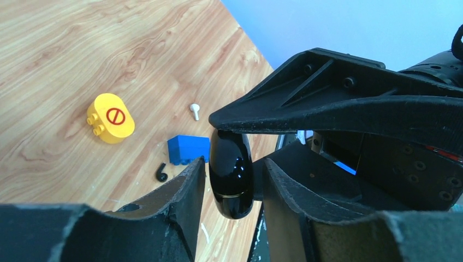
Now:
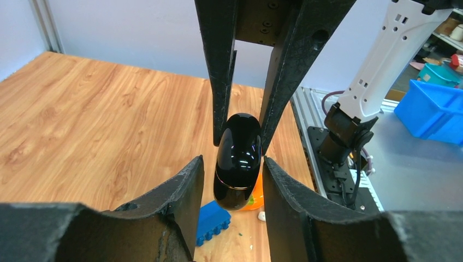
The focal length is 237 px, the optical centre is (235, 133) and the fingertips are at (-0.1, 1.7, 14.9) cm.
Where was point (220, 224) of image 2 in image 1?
[199, 158]
